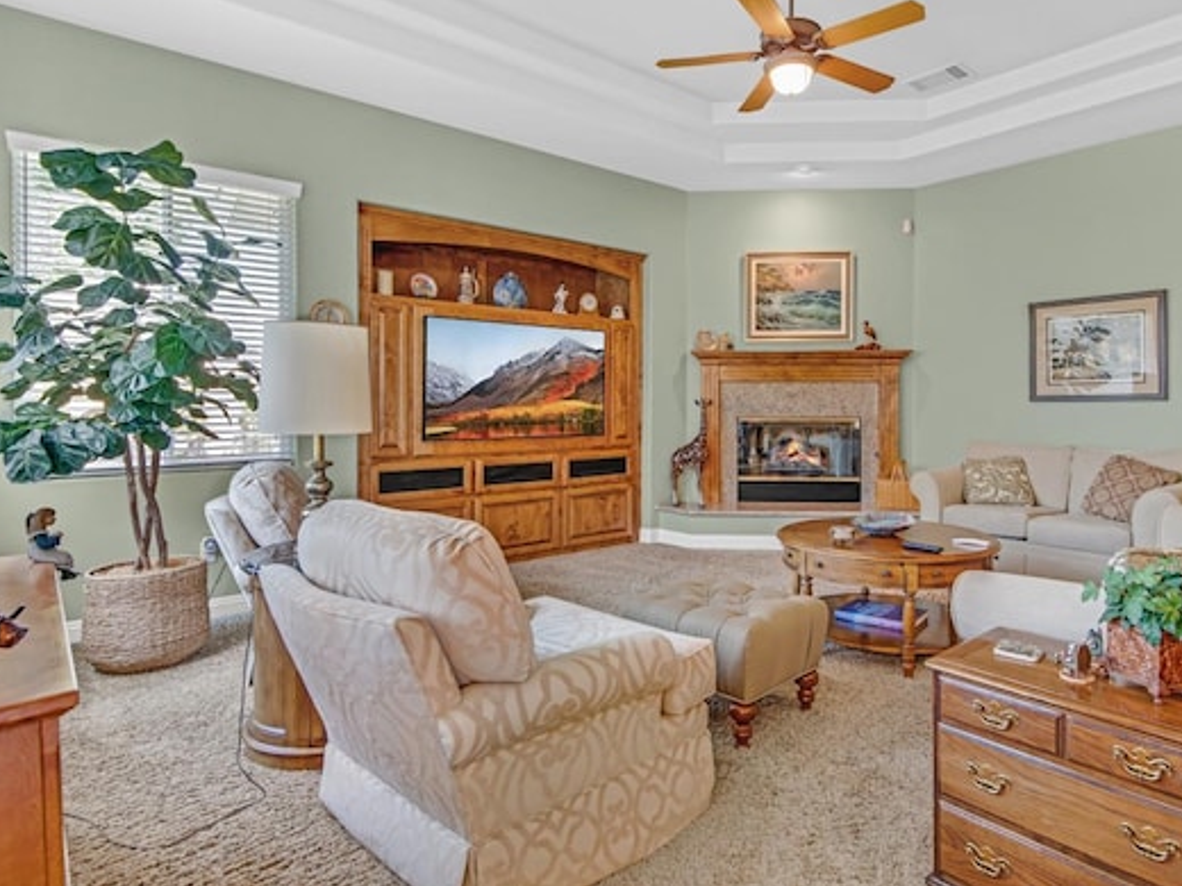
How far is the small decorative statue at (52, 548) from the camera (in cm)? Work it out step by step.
Opposite edges: (36, 508), (63, 580)
True size ≈ 28.8 cm
Apparent size = sqrt((63 - 36)^2 + (580 - 508)^2) = 77 px
Focal length ≈ 770 px
Depth = focal length * true size / apparent size = 770 * 28.8 / 77 = 288.0 cm
